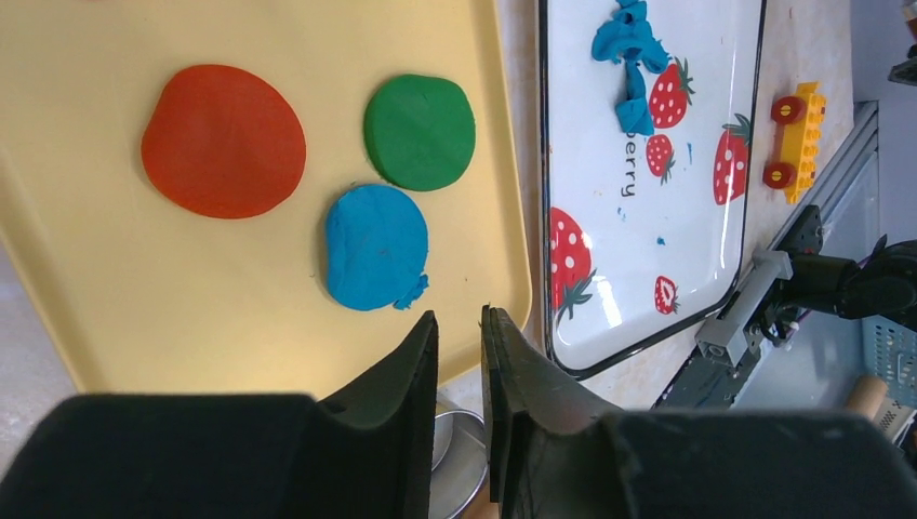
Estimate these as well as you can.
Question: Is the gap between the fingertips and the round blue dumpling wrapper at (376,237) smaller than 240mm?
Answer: Yes

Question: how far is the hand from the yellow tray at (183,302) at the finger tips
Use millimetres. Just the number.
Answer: 126

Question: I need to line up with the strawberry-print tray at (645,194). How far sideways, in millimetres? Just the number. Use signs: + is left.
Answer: -140

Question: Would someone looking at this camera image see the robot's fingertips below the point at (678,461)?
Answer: No

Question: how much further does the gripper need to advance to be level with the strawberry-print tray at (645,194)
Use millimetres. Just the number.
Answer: 195

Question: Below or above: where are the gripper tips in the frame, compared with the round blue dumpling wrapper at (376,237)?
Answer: Below

